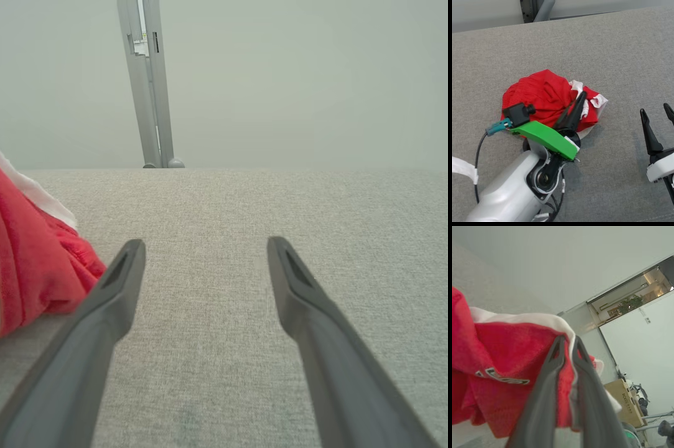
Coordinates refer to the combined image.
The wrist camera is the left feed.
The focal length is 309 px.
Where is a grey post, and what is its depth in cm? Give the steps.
Location: (147, 81)
Endpoints: (131, 86), (166, 81)
Apparent size = √((166 - 131)² + (86 - 81)²) = 35 px
Physical size ≈ 7.5 cm
Depth = focal length · physical size / apparent size = 309 · 7.5 / 35 = 66.2 cm
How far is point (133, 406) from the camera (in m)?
0.162
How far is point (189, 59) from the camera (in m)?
0.604
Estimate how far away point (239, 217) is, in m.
0.292
